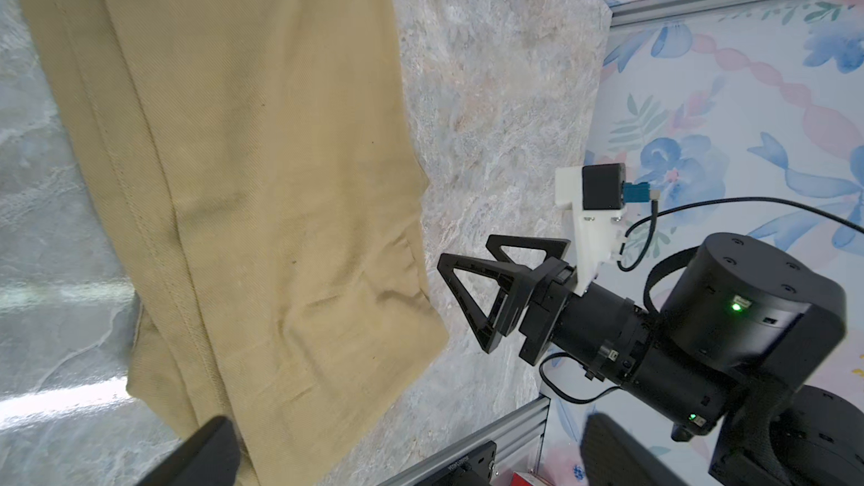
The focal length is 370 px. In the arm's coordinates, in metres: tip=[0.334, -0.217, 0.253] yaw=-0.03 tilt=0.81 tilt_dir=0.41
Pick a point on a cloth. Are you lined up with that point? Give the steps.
Cloth: pixel (230, 135)
Where the gripper would land if lowered straight down: (181, 255)
Gap right in the picture ~ 0.037 m
Gap up in the picture ~ 0.077 m
Picture right, in the arm's axes = (cos(yaw), sin(yaw)) = (cos(-0.03), sin(-0.03)) = (1.000, -0.030)
Picture up, in the arm's axes = (-sin(yaw), cos(yaw)) = (0.030, 1.000)
Move = gap right * picture right + gap up * picture up = 0.037 * (1.000, -0.030) + 0.077 * (0.030, 1.000) = (0.039, 0.076) m
Goal = tip + move = (0.334, -0.217) + (0.039, 0.076) = (0.373, -0.141) m
Length of the move = sqrt(0.039**2 + 0.076**2) = 0.085 m
Lined up (within 0.02 m)? 0.085 >= 0.02, so no
